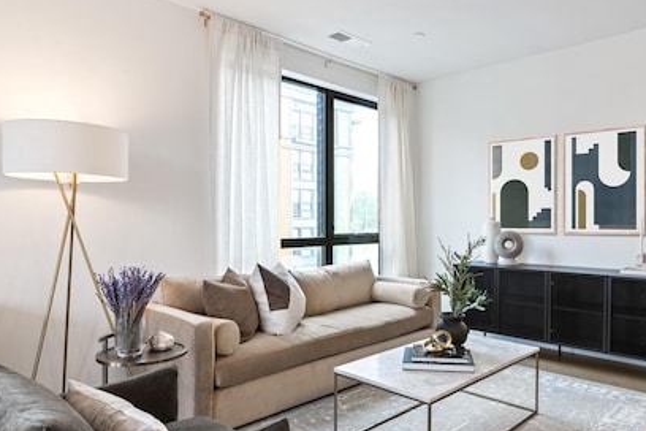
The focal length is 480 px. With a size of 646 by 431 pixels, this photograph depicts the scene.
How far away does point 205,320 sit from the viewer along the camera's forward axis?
267cm

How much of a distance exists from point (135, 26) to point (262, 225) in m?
1.66

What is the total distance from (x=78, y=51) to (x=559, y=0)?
320 cm

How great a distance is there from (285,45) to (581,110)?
105 inches

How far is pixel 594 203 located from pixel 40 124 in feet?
13.1

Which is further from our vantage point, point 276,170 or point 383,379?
point 276,170

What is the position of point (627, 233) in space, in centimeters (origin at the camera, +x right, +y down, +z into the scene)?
(255, 15, 374)

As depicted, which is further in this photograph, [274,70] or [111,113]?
[274,70]

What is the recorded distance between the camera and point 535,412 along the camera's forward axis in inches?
111

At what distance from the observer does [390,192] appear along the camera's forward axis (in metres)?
5.07

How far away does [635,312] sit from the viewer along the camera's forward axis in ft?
11.2

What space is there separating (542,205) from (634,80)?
1264 millimetres

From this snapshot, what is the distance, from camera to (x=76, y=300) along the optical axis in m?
3.17

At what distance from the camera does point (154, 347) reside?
8.30 feet

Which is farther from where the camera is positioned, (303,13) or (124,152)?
(303,13)

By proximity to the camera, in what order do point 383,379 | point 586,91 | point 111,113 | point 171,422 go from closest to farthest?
point 171,422, point 383,379, point 111,113, point 586,91

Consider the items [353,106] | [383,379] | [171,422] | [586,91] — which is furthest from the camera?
[353,106]

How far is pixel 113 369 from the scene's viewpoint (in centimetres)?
327

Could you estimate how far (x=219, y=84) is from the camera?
3749mm

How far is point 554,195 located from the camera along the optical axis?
417 cm

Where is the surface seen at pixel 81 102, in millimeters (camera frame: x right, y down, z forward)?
(-1491, -703, 3193)

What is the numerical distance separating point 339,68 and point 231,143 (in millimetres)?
1517

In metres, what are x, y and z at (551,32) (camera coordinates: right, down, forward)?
(1.88, -1.50, 3.79)
